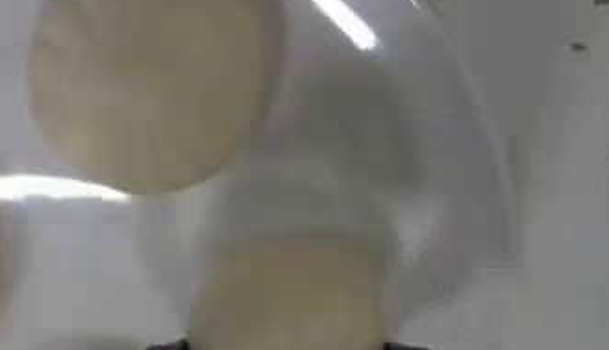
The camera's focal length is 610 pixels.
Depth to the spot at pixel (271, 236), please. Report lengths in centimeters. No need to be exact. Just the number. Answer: 24
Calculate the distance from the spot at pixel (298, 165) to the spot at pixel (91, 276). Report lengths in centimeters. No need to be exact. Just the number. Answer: 9
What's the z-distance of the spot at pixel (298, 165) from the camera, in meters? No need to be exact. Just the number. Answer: 0.23
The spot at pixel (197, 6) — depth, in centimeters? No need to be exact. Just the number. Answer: 20
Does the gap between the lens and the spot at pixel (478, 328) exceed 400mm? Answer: no
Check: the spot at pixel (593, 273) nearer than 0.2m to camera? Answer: no
